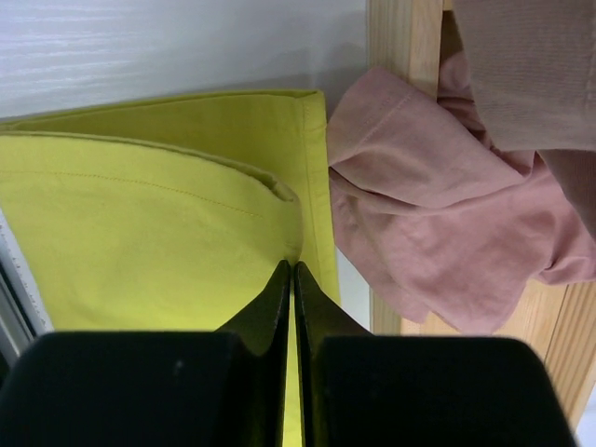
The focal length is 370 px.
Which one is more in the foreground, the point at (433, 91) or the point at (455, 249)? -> The point at (433, 91).
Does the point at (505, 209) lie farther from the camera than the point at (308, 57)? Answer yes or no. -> Yes.
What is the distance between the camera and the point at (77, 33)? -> 18.2 centimeters.
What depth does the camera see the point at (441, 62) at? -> 18.6 centimeters.
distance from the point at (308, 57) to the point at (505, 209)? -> 18.2 centimeters.
